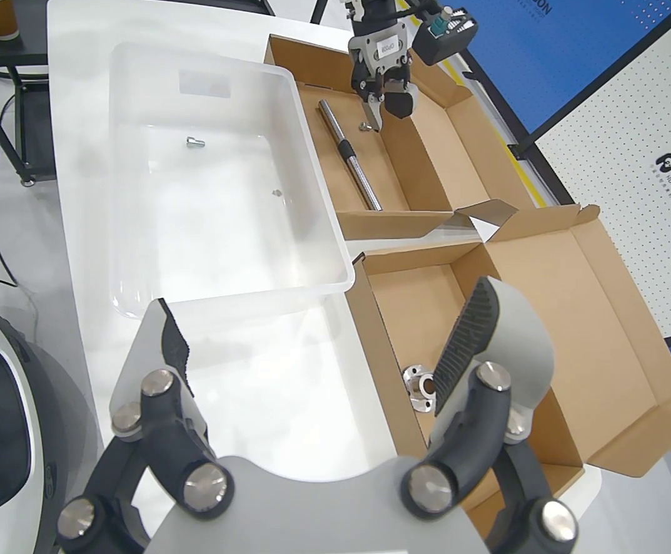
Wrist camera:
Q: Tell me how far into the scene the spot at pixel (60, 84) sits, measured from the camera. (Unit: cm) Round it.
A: roughly 34 centimetres
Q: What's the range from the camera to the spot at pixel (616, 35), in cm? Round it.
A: roughly 144 centimetres
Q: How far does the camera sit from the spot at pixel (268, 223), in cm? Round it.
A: roughly 38 centimetres
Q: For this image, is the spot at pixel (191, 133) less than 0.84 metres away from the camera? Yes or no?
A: yes
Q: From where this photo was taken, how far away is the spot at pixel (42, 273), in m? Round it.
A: roughly 0.79 metres
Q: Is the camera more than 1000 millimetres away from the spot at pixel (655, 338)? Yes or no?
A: no
